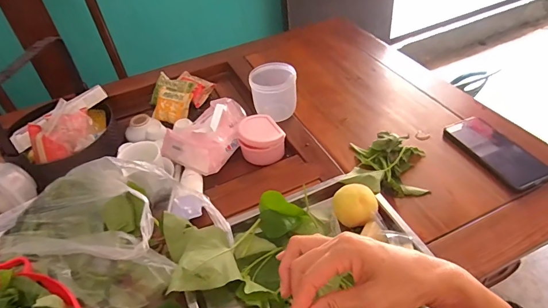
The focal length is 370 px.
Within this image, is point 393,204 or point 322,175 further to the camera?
point 322,175

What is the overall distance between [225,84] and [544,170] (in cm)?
66.9

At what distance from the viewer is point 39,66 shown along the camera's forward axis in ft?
4.140

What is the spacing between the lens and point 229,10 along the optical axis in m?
1.576

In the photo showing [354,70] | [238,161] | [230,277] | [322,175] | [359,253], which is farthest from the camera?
[354,70]

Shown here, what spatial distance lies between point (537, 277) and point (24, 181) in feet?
4.718

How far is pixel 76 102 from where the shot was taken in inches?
29.14

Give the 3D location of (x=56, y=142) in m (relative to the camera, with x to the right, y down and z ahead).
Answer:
(-0.396, -0.021, 0.677)

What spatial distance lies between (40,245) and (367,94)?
0.640 m

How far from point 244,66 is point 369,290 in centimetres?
71.3

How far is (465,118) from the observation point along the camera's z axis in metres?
0.695

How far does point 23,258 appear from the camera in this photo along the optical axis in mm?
457

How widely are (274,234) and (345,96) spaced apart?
1.263ft

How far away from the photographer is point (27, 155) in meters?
0.715

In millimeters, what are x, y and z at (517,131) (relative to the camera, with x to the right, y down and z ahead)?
(438, -41, 671)

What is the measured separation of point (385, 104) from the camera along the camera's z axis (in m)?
0.758

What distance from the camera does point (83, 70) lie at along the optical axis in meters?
1.284

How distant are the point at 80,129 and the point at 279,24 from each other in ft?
3.603

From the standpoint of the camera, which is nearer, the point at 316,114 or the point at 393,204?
the point at 393,204

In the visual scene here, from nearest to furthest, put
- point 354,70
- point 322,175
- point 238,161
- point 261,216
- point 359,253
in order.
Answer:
point 359,253 → point 261,216 → point 322,175 → point 238,161 → point 354,70

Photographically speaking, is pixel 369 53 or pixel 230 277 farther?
pixel 369 53

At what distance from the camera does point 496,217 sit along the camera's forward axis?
1.750 feet

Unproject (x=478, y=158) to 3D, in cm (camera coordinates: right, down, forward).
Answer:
(33.7, 0.8, 61.4)
